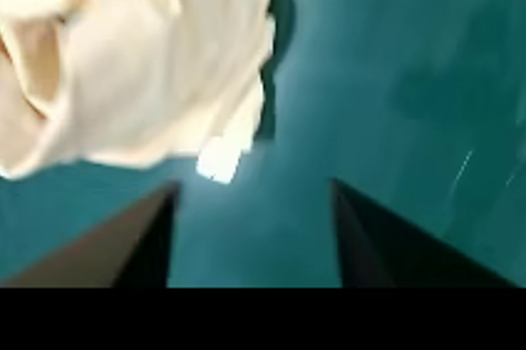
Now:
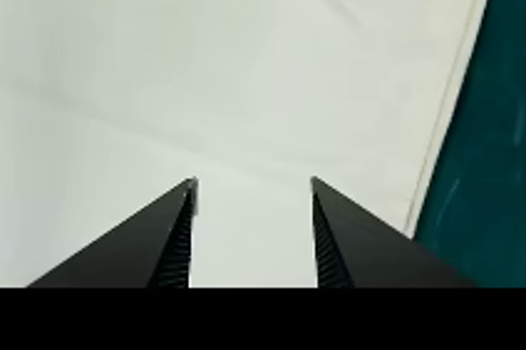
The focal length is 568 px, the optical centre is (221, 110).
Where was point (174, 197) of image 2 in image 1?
on the gripper
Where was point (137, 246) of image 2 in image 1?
on the gripper
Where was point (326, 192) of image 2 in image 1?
on the gripper
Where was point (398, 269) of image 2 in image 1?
on the gripper
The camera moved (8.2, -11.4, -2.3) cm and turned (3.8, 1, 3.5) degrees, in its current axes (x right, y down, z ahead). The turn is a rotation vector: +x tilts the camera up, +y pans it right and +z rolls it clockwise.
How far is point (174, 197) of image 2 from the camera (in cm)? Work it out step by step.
Same point in image 1: it moves with the camera, so can't triangulate
Depth ≈ 15.2 cm
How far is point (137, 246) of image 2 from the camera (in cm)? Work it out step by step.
Same point in image 1: it moves with the camera, so can't triangulate
Depth ≈ 12.0 cm
